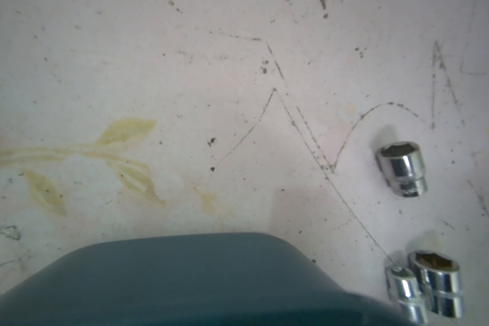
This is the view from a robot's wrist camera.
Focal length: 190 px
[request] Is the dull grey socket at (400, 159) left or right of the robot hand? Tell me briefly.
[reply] Right!
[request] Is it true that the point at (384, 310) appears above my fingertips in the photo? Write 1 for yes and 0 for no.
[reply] 0.
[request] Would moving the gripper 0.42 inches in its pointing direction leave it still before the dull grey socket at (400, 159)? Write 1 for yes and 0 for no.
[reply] 1
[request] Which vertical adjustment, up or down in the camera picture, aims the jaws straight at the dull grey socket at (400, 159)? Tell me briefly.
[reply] Up.
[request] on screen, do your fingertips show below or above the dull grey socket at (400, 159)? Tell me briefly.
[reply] In the image, the fingertips are below the dull grey socket at (400, 159).
